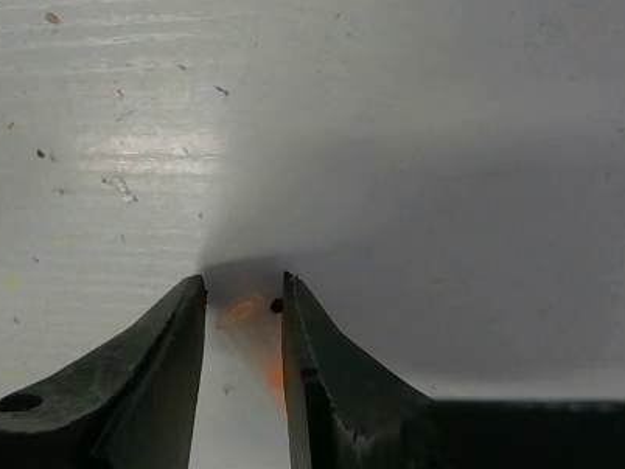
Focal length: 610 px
Along the viewing direction, how far away is the spot at pixel (226, 255) in mm?

148

how far the spot at pixel (226, 255) from the spot at pixel (56, 283)
Answer in mm.

46

How far is the spot at pixel (59, 376) located from the spot at pixel (209, 277) in mm?

66

Who's farther from the camera here, the spot at pixel (59, 376) or the spot at pixel (56, 283)?

spot at pixel (56, 283)

What depth would a depth sensor at the camera report for the spot at pixel (226, 351) in mm?

160

How far is the spot at pixel (150, 92) from me, looking through this camera in mm?

132

The spot at pixel (209, 277) is how far from the camera in mm?

150

Give me the depth of the spot at pixel (244, 157). Answer in mm.

137

